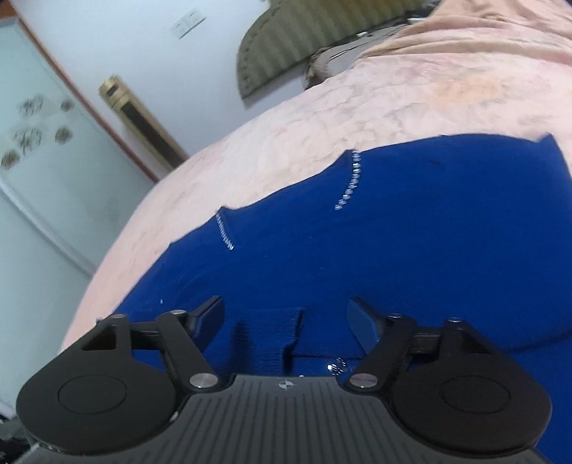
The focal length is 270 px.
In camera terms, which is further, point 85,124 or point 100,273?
point 85,124

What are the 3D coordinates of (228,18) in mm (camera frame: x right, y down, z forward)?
(-275, -1029, 988)

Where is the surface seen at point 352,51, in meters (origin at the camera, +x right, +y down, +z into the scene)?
(0.233, -0.638, 0.787)

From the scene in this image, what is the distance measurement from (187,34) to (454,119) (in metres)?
1.358

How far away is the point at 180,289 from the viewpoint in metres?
0.262

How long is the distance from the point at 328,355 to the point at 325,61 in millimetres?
1036

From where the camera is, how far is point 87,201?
1020 mm

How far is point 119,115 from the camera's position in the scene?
1014 mm

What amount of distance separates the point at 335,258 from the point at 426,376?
0.412ft

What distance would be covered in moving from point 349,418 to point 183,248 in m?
0.311

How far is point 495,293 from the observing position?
0.323ft

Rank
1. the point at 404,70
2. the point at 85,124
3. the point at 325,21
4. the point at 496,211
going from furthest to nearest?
the point at 85,124 > the point at 325,21 > the point at 404,70 > the point at 496,211

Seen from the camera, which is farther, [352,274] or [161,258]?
[161,258]

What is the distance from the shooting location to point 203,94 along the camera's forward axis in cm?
122.9

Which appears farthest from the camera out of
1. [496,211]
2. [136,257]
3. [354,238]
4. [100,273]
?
[100,273]

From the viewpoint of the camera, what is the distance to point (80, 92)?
3.599ft

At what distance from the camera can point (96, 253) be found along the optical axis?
0.973 meters

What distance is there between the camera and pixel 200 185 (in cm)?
47.0

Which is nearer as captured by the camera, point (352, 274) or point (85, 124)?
point (352, 274)

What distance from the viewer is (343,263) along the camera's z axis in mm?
170

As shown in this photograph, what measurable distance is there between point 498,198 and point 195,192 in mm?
445

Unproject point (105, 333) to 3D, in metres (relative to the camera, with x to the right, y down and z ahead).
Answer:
(-0.060, 0.034, 0.072)

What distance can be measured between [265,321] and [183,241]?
219mm
